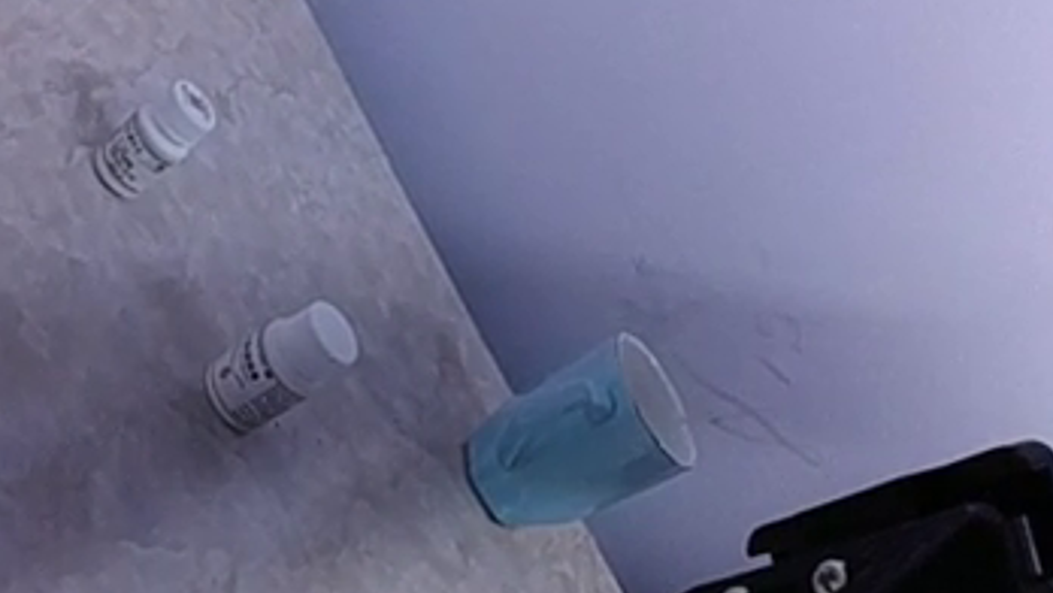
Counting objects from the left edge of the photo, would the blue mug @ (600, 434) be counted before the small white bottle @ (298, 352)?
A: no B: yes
A: no
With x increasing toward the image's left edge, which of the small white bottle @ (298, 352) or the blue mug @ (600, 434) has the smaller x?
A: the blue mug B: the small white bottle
A: the blue mug
